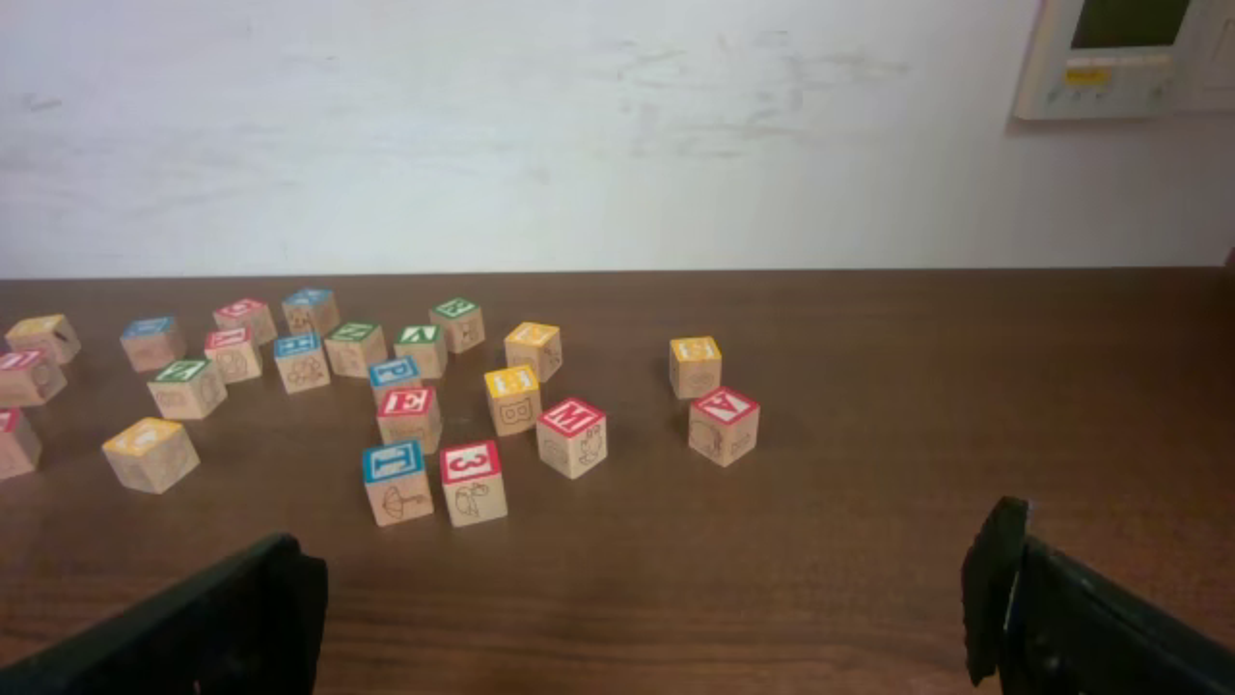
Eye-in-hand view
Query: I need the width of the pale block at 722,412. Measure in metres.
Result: 0.043 metres wide.
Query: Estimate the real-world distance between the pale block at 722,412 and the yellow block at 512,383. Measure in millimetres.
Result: Best guess: 133 millimetres.
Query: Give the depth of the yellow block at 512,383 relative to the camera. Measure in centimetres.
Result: The yellow block at 512,383 sits about 39.9 centimetres away.
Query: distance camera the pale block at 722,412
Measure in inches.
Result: I'd estimate 14.4 inches.
